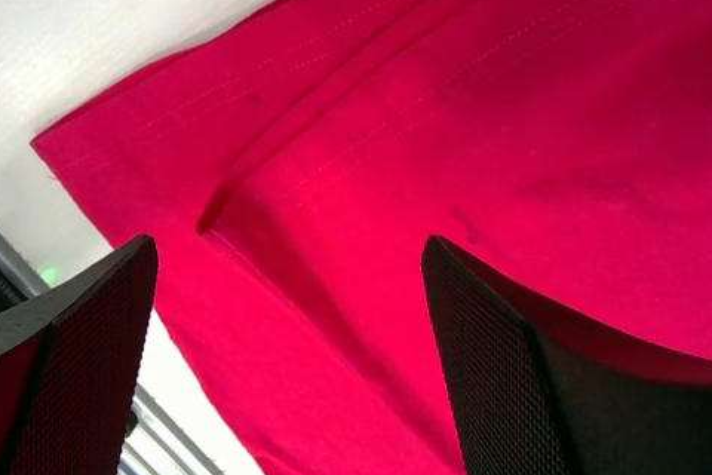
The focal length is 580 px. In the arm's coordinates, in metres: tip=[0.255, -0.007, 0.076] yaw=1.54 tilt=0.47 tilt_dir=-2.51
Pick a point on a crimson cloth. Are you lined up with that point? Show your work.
Crimson cloth: at (531, 82)
Going straight down, the gripper lands at: (343, 149)
Error right in the image ≈ 0.056 m
Error up in the image ≈ 0.033 m
Image right, in the arm's axes = (cos(yaw), sin(yaw)) = (cos(1.54), sin(1.54)) = (0.031, 1.000)
Image up, in the arm's axes = (-sin(yaw), cos(yaw)) = (-1.000, 0.031)
Move = error right × image right + error up × image up = 0.056 × (0.031, 1.000) + 0.033 × (-1.000, 0.031) = (-0.031, 0.057) m
New position = tip + move = (0.255, -0.007) + (-0.031, 0.057) = (0.224, 0.050) m
Length of the move = √((-0.031)² + 0.057²) = 0.065 m
Lined up (within 0.02 m)? 0.065 ≥ 0.02, so no
